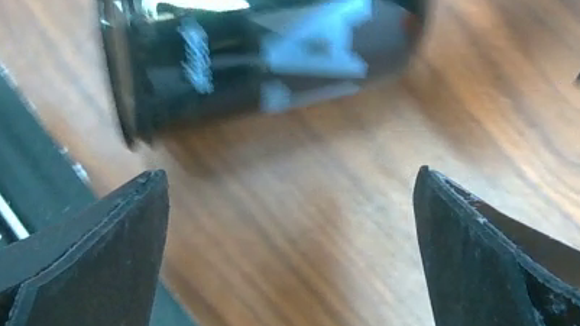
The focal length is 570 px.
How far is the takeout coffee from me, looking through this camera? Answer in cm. 15.1 centimeters
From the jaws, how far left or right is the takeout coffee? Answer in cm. Left: 0.9 centimeters
